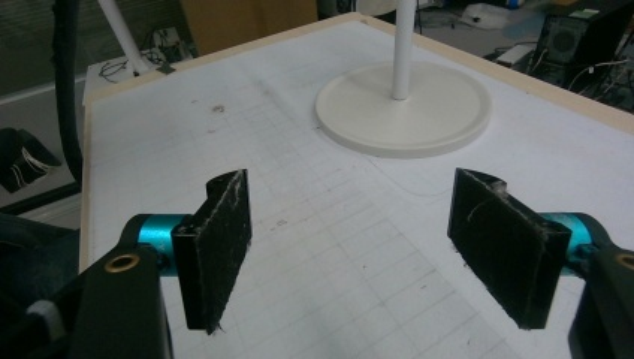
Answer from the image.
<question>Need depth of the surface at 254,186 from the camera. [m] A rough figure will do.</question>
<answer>Approximately 0.33 metres.</answer>
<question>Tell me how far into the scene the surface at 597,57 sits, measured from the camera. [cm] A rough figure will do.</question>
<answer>135 centimetres from the camera.</answer>
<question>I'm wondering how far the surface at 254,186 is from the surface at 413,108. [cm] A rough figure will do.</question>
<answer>I'd say 20 centimetres.</answer>
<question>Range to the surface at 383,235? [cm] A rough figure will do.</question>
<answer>The surface at 383,235 sits about 27 centimetres away.</answer>
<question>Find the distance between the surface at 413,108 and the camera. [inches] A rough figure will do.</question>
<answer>It's roughly 15 inches from the lens.</answer>
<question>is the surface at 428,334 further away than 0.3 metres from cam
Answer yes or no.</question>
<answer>no</answer>
